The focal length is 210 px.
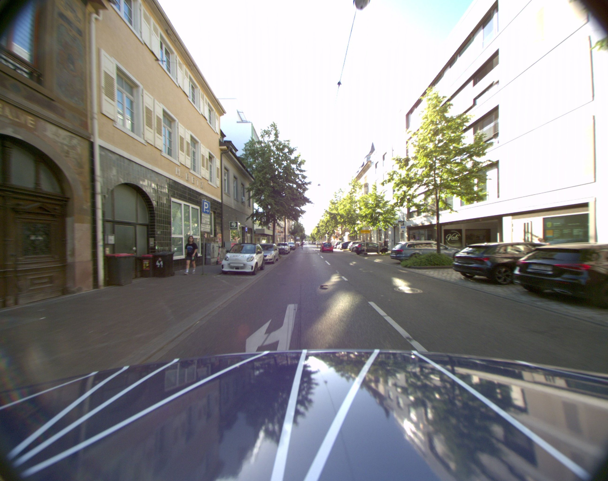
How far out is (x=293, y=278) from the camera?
32.2 ft

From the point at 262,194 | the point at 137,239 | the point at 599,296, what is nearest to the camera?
the point at 599,296

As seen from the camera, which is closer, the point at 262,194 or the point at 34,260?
the point at 34,260

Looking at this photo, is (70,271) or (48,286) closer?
(48,286)

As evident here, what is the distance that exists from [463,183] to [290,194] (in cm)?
1290

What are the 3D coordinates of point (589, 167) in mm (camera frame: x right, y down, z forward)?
(12435, -3295, 9337)

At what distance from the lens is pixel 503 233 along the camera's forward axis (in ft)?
48.0

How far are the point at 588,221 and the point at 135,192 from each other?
1911cm

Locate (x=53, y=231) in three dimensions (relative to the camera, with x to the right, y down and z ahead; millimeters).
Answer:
(-6695, -307, 5679)

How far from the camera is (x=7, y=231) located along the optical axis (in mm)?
4819

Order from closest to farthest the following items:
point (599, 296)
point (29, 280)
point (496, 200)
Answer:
point (599, 296) < point (29, 280) < point (496, 200)

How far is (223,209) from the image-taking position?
1666 centimetres

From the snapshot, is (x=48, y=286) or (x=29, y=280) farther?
(x=48, y=286)

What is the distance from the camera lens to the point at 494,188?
14463mm

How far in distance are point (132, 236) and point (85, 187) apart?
2474 mm

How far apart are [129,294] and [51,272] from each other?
70.4 inches

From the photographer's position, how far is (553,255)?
5366mm

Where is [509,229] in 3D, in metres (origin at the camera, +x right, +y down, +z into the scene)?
(12.72, -0.83, 13.30)

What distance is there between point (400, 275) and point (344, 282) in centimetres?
369

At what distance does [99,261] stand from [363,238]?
45562mm

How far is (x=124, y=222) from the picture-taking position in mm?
7934

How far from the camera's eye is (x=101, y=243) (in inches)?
265

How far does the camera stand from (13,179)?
4921mm
